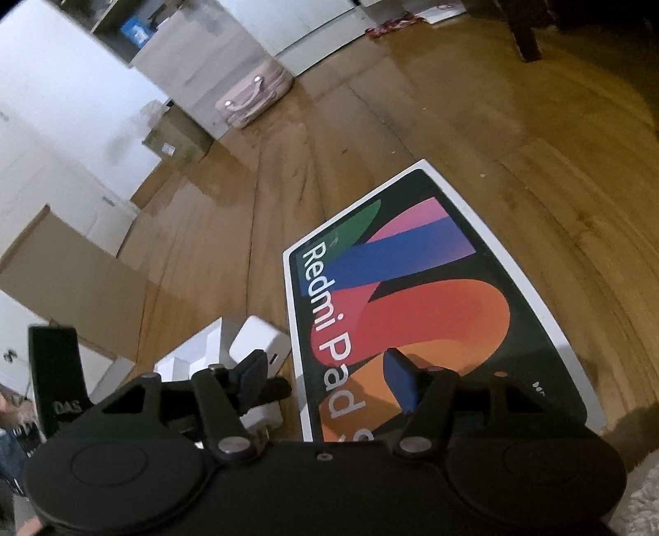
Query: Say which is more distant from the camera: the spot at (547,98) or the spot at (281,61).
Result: spot at (281,61)
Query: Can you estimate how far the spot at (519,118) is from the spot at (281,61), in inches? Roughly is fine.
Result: 43
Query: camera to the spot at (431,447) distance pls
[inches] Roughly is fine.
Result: 2
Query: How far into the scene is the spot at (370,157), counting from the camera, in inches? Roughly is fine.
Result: 15
